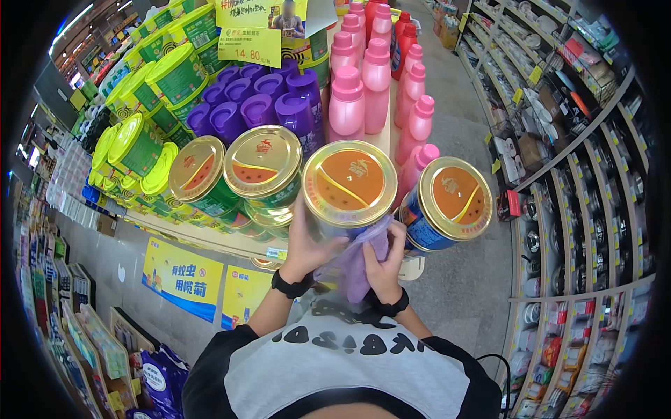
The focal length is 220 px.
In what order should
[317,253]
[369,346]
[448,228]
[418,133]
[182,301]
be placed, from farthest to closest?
[182,301]
[418,133]
[317,253]
[448,228]
[369,346]

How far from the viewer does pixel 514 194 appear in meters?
1.38

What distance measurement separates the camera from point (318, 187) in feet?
1.00

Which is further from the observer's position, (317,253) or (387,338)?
(317,253)

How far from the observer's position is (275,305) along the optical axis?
1.105 ft

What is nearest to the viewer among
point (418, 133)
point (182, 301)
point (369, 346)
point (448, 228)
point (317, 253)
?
point (369, 346)

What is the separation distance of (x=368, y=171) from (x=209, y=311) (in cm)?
164.1

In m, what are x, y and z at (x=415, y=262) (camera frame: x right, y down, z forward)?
(0.265, 0.189, 0.674)

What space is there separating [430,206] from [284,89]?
1.116 feet

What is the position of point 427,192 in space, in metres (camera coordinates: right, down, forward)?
(0.135, -0.021, 0.298)

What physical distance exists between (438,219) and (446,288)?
4.473 feet

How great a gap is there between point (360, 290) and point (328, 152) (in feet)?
0.81

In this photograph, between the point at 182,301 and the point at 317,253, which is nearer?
the point at 317,253

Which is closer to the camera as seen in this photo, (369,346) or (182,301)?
(369,346)

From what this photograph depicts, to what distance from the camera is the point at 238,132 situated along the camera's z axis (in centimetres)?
36.1

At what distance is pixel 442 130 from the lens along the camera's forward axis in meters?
1.78

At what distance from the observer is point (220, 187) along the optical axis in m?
0.39

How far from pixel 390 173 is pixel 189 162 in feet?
1.20

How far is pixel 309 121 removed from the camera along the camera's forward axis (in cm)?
37.8

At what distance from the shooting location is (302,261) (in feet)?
1.12

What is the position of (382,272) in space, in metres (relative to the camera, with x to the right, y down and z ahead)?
(0.073, 0.106, 0.330)

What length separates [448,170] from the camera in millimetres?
308

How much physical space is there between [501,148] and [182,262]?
122.08 inches
